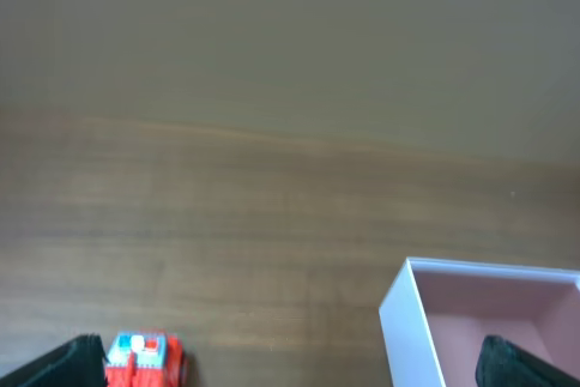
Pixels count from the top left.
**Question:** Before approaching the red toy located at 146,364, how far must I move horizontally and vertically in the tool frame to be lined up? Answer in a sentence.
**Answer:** The in-plane displacement from the gripper axis to the red toy located at 146,364 amounts to 0.108 m left and 0.151 m down.

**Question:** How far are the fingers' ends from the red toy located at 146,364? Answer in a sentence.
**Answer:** From the fingertips, the distance to the red toy located at 146,364 comes to 0.230 m.

